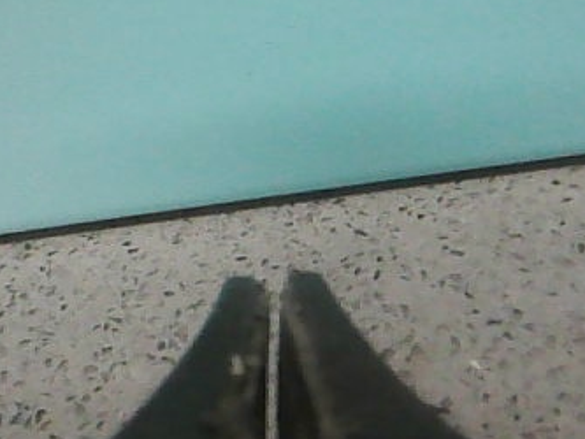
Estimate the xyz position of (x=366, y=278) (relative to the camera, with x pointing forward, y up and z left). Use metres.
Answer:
(0.188, -0.012, -0.016)

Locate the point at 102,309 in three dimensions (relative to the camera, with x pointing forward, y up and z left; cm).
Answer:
(19.2, -2.0, 4.2)

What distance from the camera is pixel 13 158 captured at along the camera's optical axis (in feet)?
0.627

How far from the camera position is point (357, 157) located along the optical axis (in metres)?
0.196

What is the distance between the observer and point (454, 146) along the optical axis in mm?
196

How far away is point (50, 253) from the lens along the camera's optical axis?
0.681 ft

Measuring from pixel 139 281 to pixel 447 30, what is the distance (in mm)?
87

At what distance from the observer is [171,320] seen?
18.7 centimetres

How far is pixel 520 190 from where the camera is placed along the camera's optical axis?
0.201m

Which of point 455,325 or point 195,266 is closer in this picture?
point 455,325

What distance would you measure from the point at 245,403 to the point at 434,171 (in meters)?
0.129

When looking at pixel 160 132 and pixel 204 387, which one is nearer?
pixel 204 387

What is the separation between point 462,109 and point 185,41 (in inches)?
2.44

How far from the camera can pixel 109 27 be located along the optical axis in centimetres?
16.8

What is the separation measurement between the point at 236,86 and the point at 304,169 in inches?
1.12

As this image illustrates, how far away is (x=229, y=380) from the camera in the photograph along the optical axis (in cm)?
8.5

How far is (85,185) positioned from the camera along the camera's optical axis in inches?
7.80

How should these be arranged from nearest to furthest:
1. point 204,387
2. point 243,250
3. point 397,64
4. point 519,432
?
point 204,387 < point 519,432 < point 397,64 < point 243,250

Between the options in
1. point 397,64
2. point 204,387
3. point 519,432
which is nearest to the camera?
point 204,387

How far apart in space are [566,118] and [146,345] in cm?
10.3

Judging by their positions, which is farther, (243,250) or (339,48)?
(243,250)

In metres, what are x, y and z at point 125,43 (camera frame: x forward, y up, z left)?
(0.171, 0.035, 0.034)

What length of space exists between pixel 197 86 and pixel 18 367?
0.069 metres
